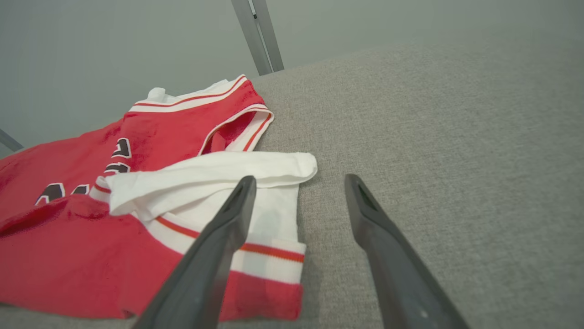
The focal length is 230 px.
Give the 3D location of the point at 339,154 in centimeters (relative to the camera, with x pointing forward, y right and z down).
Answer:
(17.0, 3.6, -0.7)

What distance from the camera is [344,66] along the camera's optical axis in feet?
0.932

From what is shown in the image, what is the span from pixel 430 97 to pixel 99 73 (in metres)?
0.822

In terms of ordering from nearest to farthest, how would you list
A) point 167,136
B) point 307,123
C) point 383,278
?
point 383,278 → point 307,123 → point 167,136

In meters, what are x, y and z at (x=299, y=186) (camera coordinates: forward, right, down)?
(0.158, 0.006, 0.016)

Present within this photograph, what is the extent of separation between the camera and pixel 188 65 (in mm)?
613

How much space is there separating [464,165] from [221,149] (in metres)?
0.179

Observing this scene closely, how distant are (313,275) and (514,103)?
20.1 cm

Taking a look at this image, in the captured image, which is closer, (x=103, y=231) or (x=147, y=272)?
(x=147, y=272)

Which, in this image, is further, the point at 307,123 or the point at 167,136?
the point at 167,136

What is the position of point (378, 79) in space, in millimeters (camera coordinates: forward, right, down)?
(236, 91, -89)

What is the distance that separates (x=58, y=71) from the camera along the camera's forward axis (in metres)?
0.612

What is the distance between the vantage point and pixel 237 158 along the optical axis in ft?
0.516

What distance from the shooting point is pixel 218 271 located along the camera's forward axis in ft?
0.218

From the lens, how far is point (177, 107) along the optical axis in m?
0.268

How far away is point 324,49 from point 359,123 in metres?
0.485

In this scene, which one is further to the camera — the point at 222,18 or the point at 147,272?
the point at 222,18

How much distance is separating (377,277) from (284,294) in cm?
5.2

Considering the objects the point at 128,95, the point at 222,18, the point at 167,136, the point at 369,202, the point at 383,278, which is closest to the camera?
the point at 383,278

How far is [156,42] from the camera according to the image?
570 mm

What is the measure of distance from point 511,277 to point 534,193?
54 mm

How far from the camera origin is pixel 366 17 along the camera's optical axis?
53.8cm

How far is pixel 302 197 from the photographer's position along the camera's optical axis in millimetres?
151
